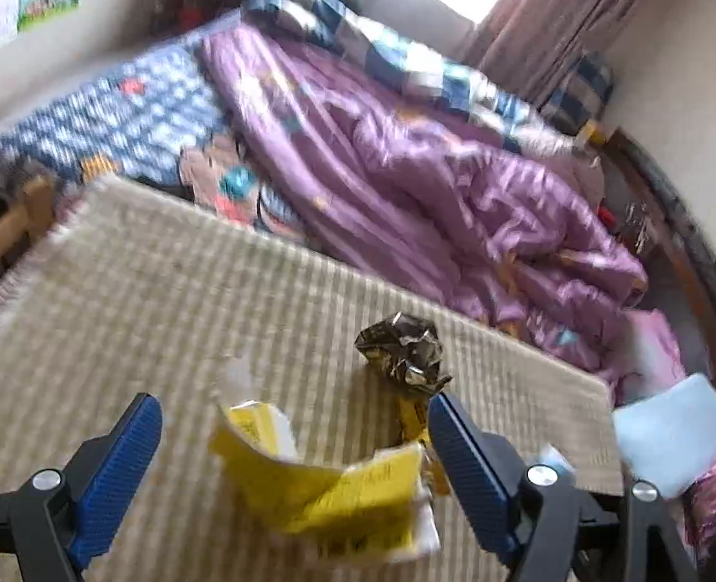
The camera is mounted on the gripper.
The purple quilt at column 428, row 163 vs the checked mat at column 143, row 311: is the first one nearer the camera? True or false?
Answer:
false
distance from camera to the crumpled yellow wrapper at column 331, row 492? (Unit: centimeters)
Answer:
13.8 centimeters
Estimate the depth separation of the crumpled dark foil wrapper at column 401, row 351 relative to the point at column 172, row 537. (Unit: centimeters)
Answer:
8.8 centimeters
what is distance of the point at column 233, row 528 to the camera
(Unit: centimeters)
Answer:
15.5 centimeters
